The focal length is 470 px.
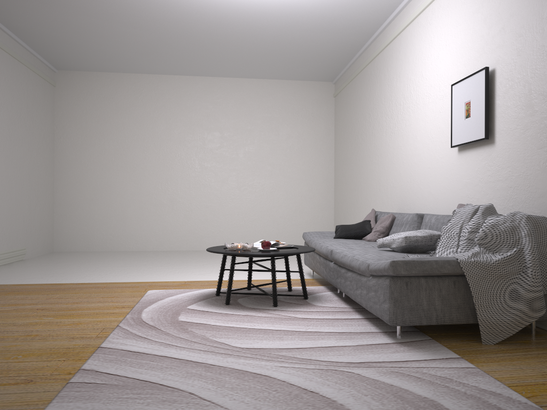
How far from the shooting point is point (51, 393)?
2033mm

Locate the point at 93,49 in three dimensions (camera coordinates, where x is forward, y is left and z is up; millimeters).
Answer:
(7247, 3052, 2392)

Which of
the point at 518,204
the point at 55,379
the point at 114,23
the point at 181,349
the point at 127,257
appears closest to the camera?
the point at 55,379

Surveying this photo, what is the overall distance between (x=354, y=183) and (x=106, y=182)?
4426 mm

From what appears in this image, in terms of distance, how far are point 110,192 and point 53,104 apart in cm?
181

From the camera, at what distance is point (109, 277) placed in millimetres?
5361

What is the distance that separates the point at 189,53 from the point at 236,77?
4.86 ft

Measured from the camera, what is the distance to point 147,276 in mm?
5454

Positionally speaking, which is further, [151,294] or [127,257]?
[127,257]

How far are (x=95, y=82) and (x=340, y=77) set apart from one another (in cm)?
440

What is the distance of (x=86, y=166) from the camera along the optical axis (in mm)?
8442

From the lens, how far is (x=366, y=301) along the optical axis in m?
3.21

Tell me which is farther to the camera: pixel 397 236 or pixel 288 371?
pixel 397 236

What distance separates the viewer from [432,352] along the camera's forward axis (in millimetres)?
2583

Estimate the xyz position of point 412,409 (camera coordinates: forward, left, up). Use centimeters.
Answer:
(185, -47, -80)

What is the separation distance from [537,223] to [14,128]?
6.80 metres

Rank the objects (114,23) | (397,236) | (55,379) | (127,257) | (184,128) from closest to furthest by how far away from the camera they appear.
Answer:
(55,379) < (397,236) < (114,23) < (127,257) < (184,128)

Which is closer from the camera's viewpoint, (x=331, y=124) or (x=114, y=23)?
(x=114, y=23)

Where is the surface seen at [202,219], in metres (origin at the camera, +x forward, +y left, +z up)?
(8.74, 1.67, -0.26)

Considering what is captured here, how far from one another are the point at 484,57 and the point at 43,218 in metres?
7.11

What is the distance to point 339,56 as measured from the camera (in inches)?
297

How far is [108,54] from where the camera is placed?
7504 millimetres

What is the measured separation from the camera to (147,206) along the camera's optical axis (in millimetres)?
8596
